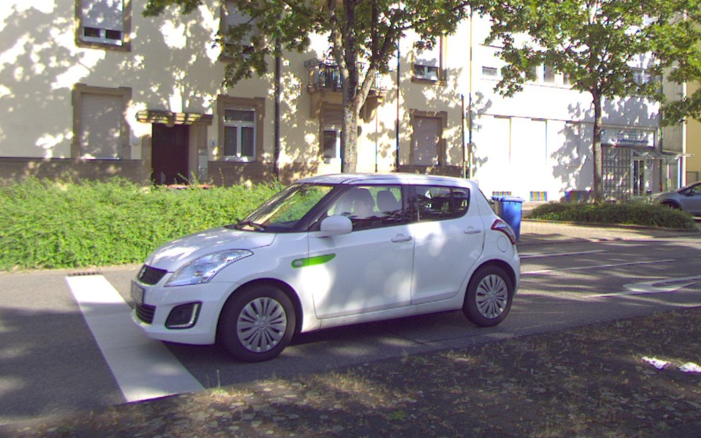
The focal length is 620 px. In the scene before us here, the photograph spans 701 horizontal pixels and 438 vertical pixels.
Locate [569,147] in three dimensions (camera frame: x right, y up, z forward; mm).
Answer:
(10659, 3304, 29281)

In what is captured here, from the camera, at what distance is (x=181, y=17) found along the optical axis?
19918mm

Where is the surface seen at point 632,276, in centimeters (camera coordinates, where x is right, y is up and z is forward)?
(415, -81, 899)

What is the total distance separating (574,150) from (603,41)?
37.2 ft

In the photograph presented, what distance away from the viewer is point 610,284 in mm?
8406

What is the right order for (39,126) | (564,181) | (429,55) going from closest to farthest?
1. (39,126)
2. (429,55)
3. (564,181)

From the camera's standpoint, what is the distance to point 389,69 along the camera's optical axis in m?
23.7

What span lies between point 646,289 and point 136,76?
16.5 meters

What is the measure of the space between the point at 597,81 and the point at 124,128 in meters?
15.4

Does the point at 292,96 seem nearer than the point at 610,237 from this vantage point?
No

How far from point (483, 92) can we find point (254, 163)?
35.4ft

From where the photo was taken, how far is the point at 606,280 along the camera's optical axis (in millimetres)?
8701

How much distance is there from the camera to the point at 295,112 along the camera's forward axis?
863 inches

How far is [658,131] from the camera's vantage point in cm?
3396

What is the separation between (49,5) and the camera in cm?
1807

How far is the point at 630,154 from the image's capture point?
1243 inches

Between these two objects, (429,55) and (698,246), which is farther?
(429,55)

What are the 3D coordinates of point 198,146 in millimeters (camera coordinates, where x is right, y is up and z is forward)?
(-5014, 2321, 20536)

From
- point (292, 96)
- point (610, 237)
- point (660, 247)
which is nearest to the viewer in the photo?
point (660, 247)

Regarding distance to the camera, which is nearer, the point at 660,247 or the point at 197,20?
the point at 660,247

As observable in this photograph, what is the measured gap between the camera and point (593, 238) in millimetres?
15050

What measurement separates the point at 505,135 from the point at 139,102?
15.7 metres

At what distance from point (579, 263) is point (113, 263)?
782cm
